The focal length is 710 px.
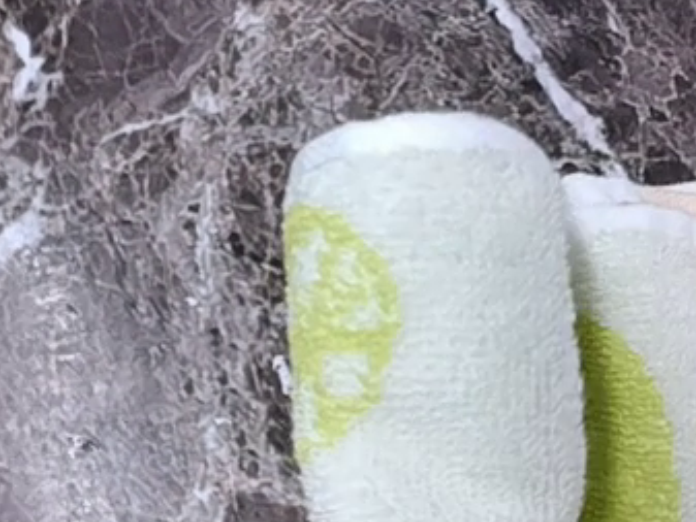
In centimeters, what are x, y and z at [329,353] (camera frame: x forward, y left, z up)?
(8.6, 0.2, -1.1)

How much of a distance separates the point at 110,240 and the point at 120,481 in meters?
0.047

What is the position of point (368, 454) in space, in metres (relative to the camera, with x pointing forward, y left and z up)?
(0.080, -0.002, -0.023)

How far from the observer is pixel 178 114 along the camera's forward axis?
148 millimetres

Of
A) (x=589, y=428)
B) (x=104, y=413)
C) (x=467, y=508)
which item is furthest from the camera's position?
(x=104, y=413)

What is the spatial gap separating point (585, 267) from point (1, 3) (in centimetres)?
15.7

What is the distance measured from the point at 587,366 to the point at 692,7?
0.395 ft

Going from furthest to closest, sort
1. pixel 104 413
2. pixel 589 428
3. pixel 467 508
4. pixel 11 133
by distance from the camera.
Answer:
1. pixel 11 133
2. pixel 104 413
3. pixel 589 428
4. pixel 467 508

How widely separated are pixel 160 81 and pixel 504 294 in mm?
102

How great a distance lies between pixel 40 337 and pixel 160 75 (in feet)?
0.208

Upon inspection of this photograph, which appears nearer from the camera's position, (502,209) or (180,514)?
(502,209)

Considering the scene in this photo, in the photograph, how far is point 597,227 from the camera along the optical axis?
0.107m

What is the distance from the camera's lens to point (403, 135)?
8.9 centimetres

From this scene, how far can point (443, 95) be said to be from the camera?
0.151 metres

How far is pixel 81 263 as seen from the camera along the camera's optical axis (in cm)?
13.4

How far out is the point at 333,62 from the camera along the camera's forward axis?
0.506 ft

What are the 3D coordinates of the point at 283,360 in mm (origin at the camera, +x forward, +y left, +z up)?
(127, 12, -18)

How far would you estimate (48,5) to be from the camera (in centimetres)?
16.2

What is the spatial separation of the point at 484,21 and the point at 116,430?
12.1 cm

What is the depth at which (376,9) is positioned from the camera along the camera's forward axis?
161 millimetres

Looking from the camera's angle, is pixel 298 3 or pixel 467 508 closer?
pixel 467 508

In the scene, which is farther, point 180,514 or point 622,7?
point 622,7

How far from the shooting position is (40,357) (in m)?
0.126
